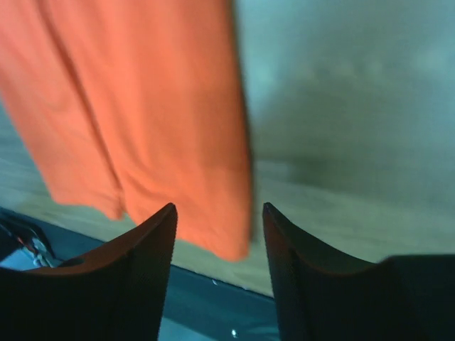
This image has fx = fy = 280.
How far is the orange t-shirt at pixel (x=122, y=97) from my fingertips? About 0.095 metres
